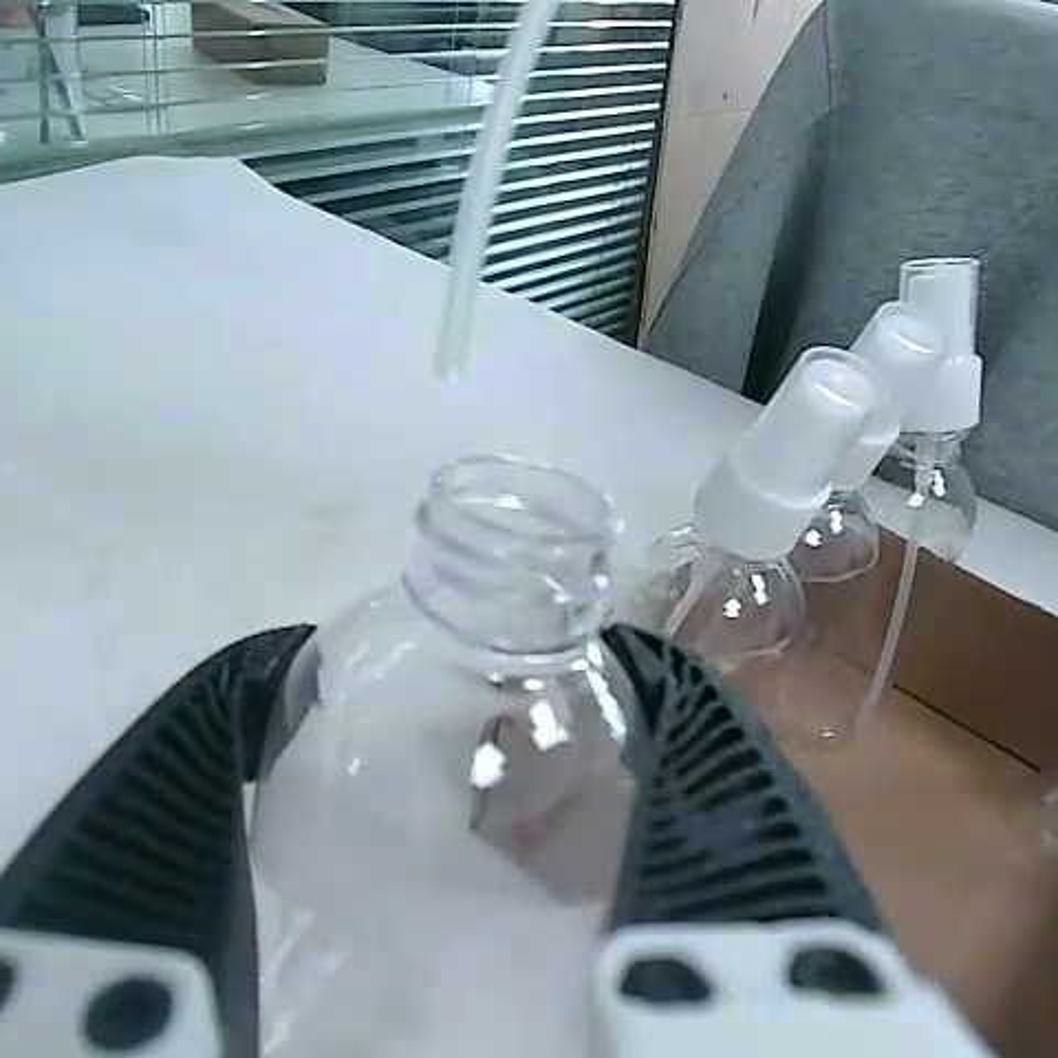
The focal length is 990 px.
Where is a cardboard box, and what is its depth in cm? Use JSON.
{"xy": [1010, 695], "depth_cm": 31.0}
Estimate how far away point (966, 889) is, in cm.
27.4
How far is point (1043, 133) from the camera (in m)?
0.40
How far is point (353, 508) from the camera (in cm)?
38.4
